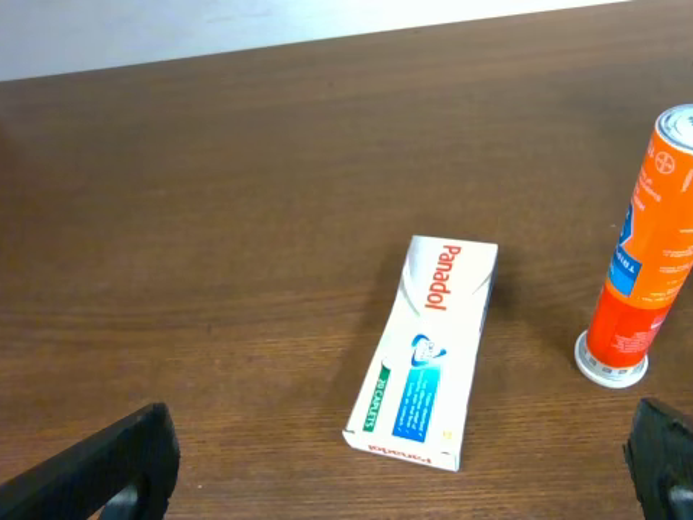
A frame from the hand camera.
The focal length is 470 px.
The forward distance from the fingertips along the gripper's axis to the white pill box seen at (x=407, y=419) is 81 millimetres.
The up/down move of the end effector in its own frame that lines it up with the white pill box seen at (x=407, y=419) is 79 millimetres down.
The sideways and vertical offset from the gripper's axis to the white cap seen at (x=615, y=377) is 102 millimetres right and 79 millimetres down.
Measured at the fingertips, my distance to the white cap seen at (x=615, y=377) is 169 millimetres.
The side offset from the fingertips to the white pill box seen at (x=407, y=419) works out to 1 millimetre to the right.
